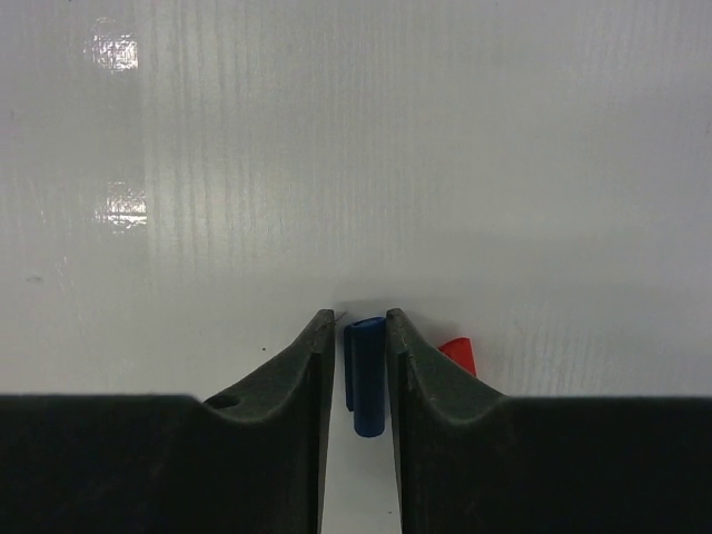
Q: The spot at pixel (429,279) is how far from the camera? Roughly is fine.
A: Approx. 0.15 m
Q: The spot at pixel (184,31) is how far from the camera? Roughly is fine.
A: Approx. 0.14 m
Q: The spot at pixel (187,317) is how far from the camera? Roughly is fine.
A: Approx. 0.16 m
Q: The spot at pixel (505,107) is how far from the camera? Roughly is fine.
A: Approx. 0.14 m
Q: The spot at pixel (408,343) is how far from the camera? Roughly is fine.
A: Approx. 0.11 m
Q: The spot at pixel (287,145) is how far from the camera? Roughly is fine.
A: Approx. 0.14 m
